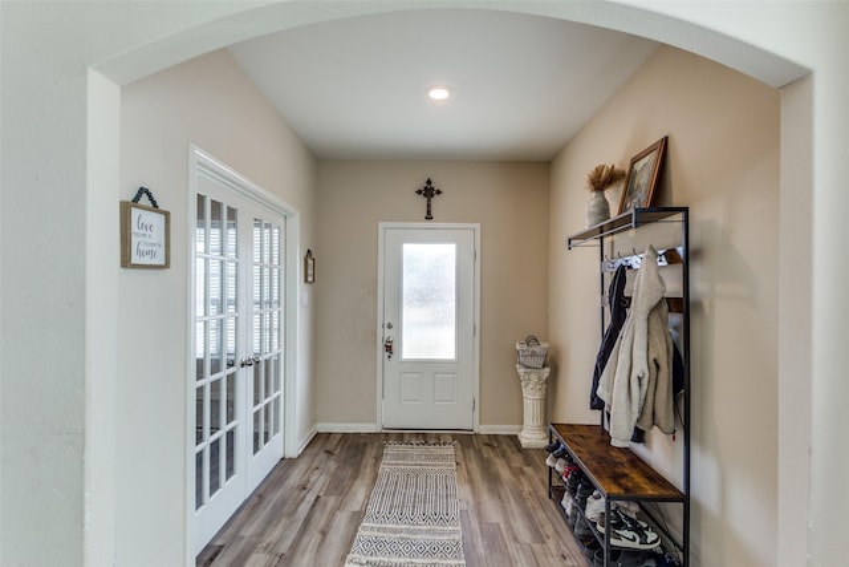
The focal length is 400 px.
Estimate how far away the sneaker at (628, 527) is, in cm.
174.7
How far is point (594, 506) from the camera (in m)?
1.955
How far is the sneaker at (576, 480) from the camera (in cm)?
222.1
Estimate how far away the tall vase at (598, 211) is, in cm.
235.9
